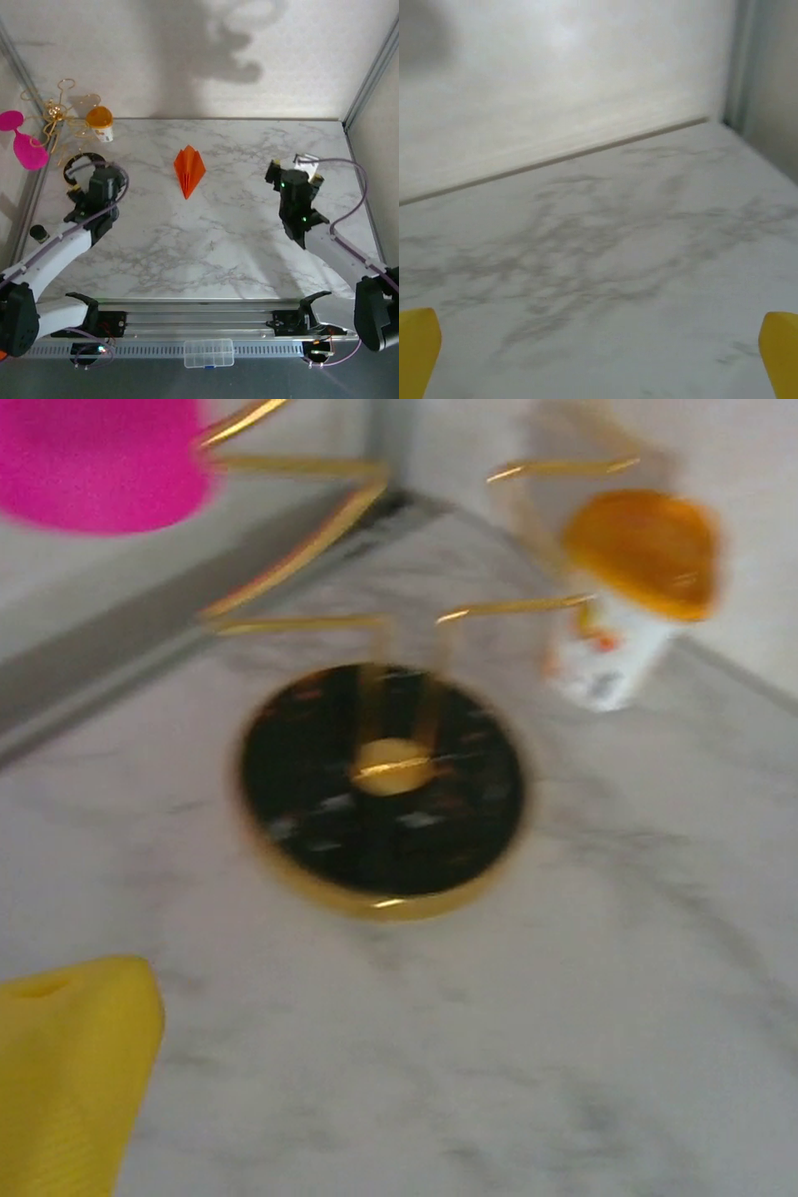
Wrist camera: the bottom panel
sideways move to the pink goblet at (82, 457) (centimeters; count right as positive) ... -13.3
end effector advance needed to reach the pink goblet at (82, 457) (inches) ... 6.5
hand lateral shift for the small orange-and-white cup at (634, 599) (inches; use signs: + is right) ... +3.0
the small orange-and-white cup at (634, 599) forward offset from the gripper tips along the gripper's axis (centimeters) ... 28.3
